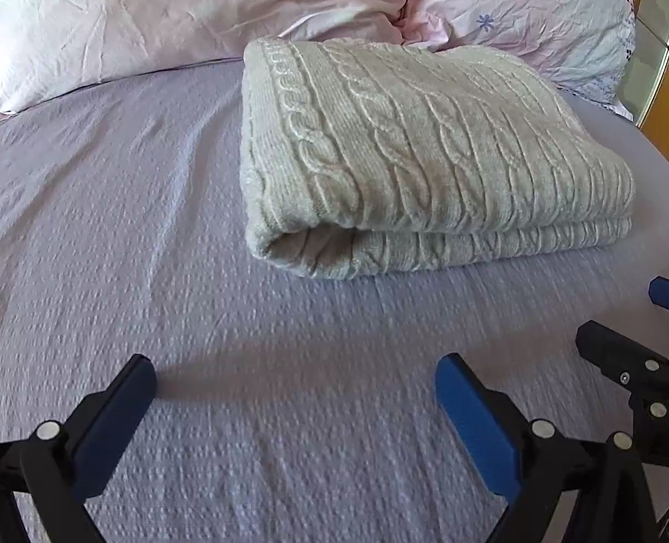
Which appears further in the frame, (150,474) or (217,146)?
(217,146)

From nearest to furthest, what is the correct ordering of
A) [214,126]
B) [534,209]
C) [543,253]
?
[534,209], [543,253], [214,126]

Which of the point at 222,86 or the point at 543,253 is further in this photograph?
the point at 222,86

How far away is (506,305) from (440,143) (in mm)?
70

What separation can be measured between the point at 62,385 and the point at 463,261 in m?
0.163

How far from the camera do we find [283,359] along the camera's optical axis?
106mm

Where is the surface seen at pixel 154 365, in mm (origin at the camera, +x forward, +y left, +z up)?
(98, 59, -32)

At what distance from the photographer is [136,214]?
0.447ft

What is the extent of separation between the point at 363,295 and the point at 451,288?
0.121 ft

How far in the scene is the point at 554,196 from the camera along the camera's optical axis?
0.390 feet

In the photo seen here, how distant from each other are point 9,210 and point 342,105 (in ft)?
0.654

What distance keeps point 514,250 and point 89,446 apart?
0.555 feet

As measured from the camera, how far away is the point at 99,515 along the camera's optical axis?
0.207ft

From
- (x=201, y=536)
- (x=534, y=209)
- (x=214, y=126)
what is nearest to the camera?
(x=201, y=536)

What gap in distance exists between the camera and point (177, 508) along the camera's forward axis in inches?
2.82

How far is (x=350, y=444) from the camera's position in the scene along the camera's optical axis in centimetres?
9.2

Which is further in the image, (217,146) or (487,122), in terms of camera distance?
(217,146)

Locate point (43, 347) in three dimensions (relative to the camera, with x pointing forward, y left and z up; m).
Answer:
(0.091, 0.110, -0.030)

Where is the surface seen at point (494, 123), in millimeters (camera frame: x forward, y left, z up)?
(121, -69, 61)

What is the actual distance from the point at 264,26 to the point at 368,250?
0.258 metres

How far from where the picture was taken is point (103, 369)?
93 mm

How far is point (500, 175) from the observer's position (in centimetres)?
11.5

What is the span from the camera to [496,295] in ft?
0.429
